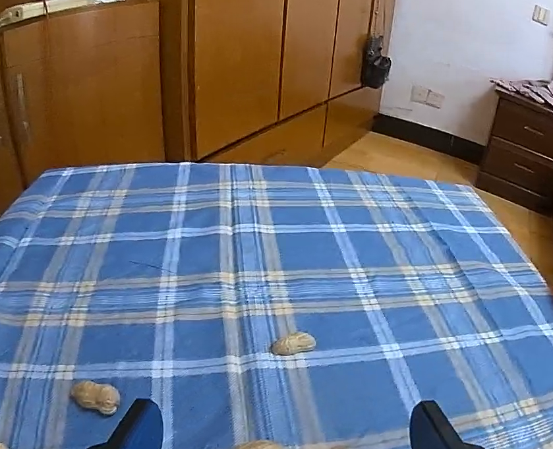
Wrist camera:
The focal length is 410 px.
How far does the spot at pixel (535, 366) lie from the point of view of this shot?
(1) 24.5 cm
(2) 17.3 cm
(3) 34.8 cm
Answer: (1) 24.5 cm
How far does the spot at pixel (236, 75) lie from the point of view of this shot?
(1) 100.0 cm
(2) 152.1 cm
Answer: (1) 100.0 cm
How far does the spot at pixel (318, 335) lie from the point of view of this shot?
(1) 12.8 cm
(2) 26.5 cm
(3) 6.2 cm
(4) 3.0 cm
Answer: (2) 26.5 cm
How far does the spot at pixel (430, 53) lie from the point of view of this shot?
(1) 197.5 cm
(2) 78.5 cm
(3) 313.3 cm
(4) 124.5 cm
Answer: (1) 197.5 cm
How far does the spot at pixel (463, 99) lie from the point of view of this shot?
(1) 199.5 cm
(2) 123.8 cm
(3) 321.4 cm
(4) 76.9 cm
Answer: (1) 199.5 cm
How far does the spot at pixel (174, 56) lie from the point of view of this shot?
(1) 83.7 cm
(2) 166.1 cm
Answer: (1) 83.7 cm
